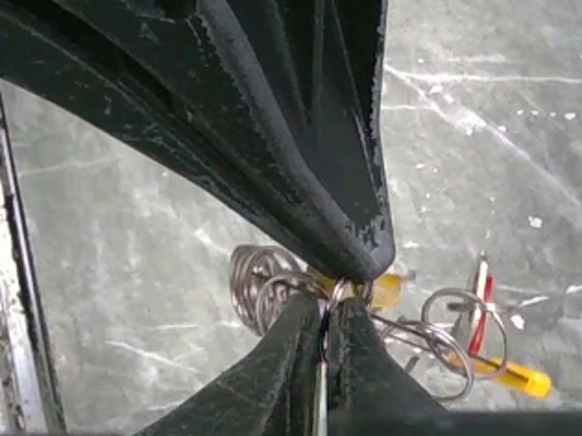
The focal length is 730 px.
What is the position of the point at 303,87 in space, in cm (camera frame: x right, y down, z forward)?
(0.2, -2.1, 11.9)

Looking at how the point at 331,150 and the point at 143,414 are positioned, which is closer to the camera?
the point at 331,150

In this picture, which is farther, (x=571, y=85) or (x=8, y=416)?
(x=571, y=85)

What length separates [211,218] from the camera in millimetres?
420

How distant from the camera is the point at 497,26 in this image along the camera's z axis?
43.8cm

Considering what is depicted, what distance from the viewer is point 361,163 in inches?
5.25

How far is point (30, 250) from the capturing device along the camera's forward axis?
1.378 ft

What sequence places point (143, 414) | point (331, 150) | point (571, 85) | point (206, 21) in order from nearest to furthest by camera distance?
point (206, 21), point (331, 150), point (143, 414), point (571, 85)

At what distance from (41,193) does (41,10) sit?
34.9 centimetres

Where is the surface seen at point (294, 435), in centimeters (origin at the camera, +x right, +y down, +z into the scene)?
(0.0, 2.3, 7.8)

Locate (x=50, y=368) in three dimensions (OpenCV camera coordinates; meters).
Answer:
(-0.130, 0.082, 0.408)

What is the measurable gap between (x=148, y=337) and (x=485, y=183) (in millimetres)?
211

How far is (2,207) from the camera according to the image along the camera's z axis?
42.2 cm

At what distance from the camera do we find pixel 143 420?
40.0cm

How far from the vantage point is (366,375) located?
3.83 inches

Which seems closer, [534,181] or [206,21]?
[206,21]

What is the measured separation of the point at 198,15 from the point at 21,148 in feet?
1.221

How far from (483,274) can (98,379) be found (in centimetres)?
22.1

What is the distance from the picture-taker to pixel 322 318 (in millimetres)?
131

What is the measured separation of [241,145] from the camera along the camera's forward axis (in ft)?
0.357

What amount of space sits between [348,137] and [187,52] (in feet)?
0.148

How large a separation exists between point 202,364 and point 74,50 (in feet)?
1.062

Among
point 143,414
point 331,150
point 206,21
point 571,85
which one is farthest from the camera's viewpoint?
point 571,85
